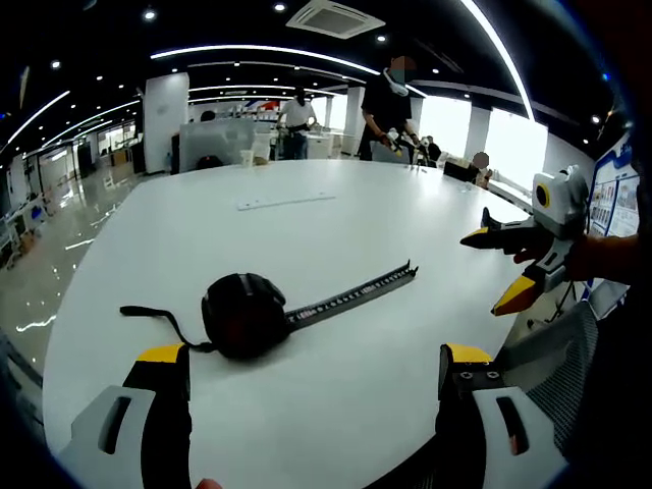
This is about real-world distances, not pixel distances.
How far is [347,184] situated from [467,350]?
2.650 feet

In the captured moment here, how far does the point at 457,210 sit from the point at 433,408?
0.817 meters

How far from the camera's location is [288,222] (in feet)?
1.648

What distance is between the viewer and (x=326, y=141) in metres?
3.558

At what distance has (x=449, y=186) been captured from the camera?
3.900 feet

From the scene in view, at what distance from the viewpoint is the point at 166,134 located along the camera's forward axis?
3.093 meters

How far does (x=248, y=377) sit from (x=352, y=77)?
611.2 centimetres

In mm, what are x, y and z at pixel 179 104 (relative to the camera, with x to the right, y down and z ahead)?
(-2948, -2987, 2985)

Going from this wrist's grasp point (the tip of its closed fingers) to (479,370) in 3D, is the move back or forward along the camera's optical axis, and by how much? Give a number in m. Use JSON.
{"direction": "back", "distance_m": 0.050}

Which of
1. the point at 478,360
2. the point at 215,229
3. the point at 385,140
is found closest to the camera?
the point at 478,360

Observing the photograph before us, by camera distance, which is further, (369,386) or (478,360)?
(369,386)

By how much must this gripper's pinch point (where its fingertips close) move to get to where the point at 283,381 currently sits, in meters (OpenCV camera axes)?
(-0.044, 0.085, 0.082)

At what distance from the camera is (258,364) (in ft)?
0.674

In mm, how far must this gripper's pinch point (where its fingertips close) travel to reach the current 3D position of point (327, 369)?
129

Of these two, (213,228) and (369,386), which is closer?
(369,386)

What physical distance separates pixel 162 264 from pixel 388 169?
133.3 centimetres

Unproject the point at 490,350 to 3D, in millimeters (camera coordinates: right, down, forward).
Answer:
(253, 154, 220)

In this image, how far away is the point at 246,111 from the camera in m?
4.909

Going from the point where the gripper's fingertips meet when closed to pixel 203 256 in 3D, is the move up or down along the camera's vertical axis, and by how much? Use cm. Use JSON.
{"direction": "up", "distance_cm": 4.3}

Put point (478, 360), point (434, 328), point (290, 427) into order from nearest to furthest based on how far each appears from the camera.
point (478, 360)
point (290, 427)
point (434, 328)

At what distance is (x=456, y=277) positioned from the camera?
373 mm

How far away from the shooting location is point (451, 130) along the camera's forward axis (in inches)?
166.76

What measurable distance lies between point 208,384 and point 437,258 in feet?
1.545

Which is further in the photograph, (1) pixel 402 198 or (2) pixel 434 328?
(1) pixel 402 198

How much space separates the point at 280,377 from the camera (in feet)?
0.658

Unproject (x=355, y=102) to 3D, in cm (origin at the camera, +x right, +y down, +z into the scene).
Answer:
(95.6, -418.2, 510.6)

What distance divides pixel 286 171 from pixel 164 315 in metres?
0.825
